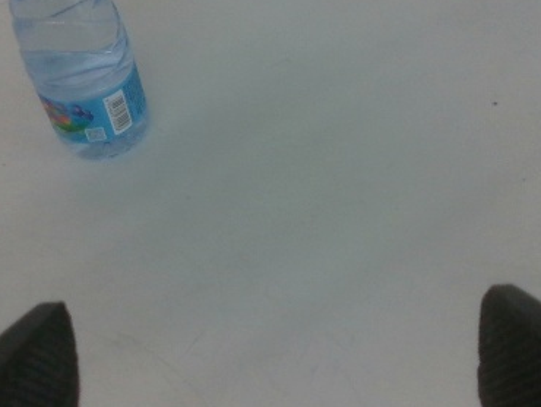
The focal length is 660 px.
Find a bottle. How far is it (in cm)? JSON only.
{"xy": [76, 41], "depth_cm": 38.8}
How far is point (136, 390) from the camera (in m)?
0.35
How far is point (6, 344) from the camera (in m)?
0.10
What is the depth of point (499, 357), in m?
0.11
